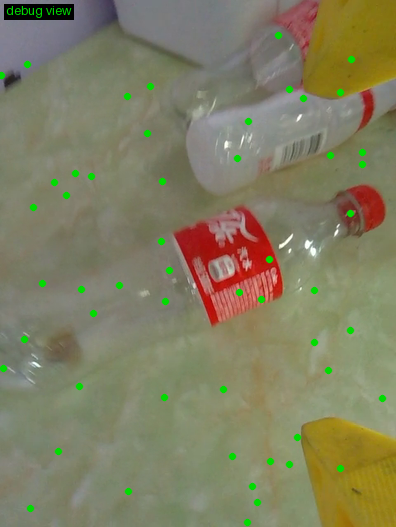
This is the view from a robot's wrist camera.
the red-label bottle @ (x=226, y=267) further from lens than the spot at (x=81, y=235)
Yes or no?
No.
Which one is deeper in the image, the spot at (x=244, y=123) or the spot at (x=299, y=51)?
Comparing the spot at (x=244, y=123) and the spot at (x=299, y=51), the more distant object is the spot at (x=299, y=51).
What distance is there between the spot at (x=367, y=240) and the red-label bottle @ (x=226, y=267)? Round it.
Going straight from the spot at (x=367, y=240) to the red-label bottle @ (x=226, y=267) covers 13 cm.
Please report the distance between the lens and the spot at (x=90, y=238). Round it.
The spot at (x=90, y=238) is at a depth of 26 cm.
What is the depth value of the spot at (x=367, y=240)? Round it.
The range from the camera to the spot at (x=367, y=240) is 23 cm.
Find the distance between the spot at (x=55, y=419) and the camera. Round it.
The camera's distance to the spot at (x=55, y=419) comes out to 20 cm.
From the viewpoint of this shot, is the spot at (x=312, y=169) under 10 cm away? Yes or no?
No.
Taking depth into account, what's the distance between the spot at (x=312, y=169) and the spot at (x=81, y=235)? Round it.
The vector from the spot at (x=312, y=169) to the spot at (x=81, y=235) has a length of 20 cm.
